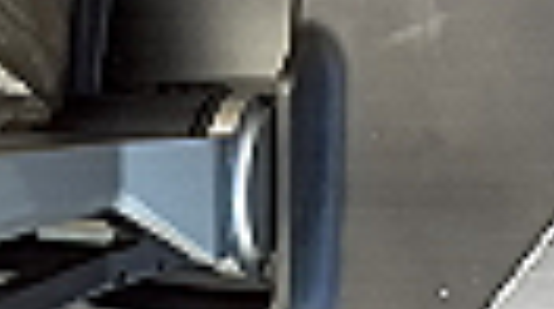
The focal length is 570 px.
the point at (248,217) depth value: 35 centimeters
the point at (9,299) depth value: 24 centimeters
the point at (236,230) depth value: 34 centimeters
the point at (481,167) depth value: 37 centimeters
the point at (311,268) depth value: 39 centimeters
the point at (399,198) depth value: 38 centimeters
